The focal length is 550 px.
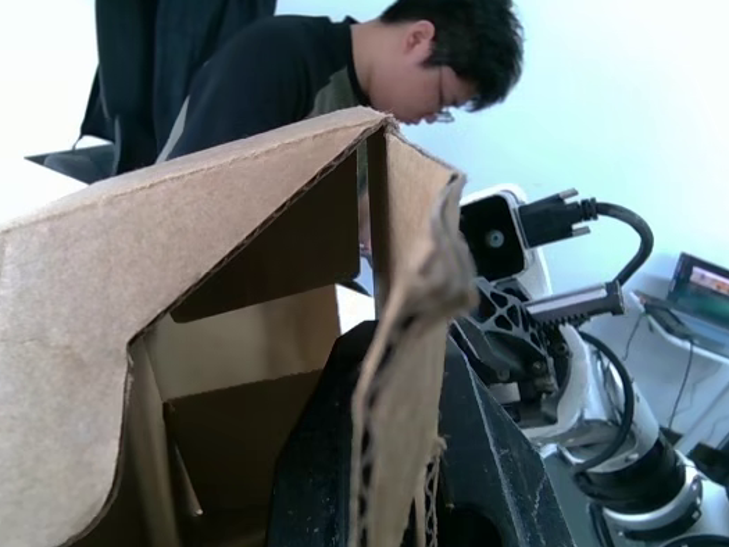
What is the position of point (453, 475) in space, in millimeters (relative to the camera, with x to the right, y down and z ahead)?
(11, 25, 67)

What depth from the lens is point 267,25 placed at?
908 mm

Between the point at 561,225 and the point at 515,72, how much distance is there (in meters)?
0.772

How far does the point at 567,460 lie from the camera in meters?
0.343

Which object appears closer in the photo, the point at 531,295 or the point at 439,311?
the point at 439,311

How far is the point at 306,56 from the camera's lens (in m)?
0.917

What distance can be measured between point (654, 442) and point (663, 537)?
0.071m

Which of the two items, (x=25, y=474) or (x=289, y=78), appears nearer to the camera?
(x=25, y=474)

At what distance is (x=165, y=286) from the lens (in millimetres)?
60

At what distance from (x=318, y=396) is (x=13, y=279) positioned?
40 millimetres

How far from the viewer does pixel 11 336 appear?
61 millimetres

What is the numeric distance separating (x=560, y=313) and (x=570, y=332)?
0.031 m

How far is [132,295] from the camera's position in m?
0.060

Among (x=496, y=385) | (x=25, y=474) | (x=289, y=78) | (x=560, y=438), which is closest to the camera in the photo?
(x=25, y=474)

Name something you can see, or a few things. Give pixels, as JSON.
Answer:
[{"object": "box wall", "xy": [397, 376]}]

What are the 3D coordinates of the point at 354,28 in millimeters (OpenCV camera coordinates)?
(-18, -425, 970)

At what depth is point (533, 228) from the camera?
0.838 ft

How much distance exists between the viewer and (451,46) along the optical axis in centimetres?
91.9
